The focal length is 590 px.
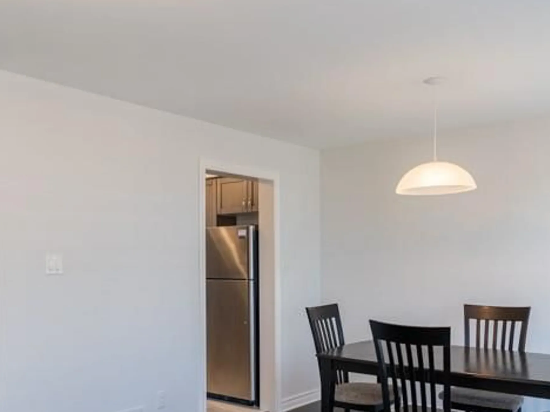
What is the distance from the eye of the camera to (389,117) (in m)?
4.54

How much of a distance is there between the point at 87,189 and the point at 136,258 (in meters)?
0.58

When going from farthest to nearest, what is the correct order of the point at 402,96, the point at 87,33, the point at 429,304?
the point at 429,304 → the point at 402,96 → the point at 87,33

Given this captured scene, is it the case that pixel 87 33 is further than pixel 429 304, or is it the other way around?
pixel 429 304

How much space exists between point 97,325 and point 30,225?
0.77m

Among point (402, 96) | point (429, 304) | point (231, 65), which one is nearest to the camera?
point (231, 65)

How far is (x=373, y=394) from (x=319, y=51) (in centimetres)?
210

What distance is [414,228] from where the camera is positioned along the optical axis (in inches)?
204

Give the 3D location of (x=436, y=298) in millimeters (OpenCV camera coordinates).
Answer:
(1330, 790, 4998)

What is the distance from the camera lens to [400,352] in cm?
317

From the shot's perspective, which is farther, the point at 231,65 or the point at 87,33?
the point at 231,65

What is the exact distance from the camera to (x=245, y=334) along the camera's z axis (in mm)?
5302

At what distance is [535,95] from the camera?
4.07m

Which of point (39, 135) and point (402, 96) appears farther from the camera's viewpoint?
point (402, 96)

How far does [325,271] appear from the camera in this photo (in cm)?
566

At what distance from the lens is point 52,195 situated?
3373mm

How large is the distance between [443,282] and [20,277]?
3.36 meters

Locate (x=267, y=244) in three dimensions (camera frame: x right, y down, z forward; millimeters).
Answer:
(-76, 356, 5200)

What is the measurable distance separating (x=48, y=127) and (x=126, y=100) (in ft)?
2.02

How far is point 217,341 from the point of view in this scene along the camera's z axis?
17.9 feet

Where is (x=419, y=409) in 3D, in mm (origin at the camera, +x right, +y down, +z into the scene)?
(790, 1126, 3220)

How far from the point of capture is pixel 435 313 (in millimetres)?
4990

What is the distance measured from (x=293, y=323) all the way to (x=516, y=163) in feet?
7.26
